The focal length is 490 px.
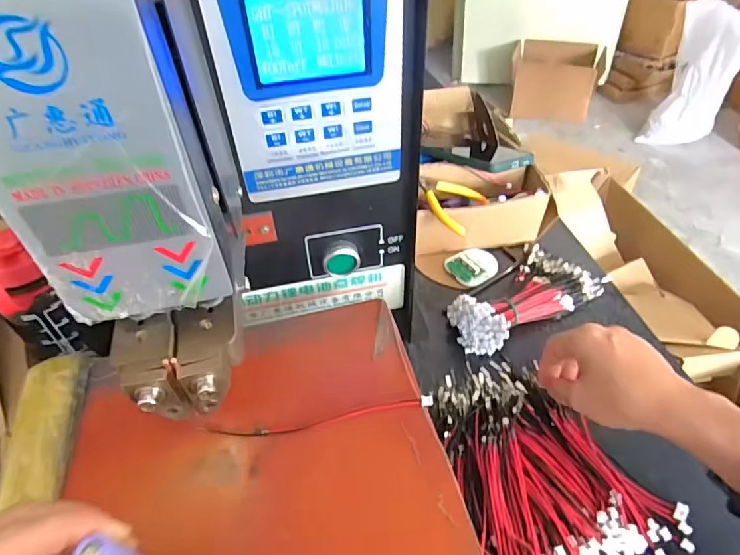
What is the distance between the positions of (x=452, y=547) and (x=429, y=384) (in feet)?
0.694

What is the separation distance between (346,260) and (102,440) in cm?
20.1

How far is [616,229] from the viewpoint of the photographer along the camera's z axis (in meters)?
1.172

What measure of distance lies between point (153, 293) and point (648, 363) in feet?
1.028

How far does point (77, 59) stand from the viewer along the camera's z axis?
0.143 meters

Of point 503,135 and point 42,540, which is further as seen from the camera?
point 503,135

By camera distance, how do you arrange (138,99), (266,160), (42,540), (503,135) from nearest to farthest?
(138,99), (42,540), (266,160), (503,135)

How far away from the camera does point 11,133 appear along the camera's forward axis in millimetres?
151

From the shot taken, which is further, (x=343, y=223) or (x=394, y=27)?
(x=343, y=223)

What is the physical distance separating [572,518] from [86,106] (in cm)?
39.0

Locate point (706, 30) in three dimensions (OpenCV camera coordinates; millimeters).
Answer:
(1522, -1116, 2195)

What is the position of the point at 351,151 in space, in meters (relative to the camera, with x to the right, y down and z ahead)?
(-0.013, -0.083, 0.322)

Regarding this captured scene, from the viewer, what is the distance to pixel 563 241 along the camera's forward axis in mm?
612

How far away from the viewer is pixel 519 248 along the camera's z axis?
59.4 centimetres

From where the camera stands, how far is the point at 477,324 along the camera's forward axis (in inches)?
18.07

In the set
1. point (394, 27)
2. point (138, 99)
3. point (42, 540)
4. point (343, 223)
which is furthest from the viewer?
point (343, 223)

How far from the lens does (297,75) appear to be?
0.922 ft

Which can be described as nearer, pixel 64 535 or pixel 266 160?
pixel 64 535

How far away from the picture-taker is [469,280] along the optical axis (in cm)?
54.6

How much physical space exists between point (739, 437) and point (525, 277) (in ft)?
0.930

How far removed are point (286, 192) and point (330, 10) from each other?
118 millimetres

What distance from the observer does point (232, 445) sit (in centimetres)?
29.5

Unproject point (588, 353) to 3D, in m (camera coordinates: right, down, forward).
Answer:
(0.157, 0.055, 0.349)
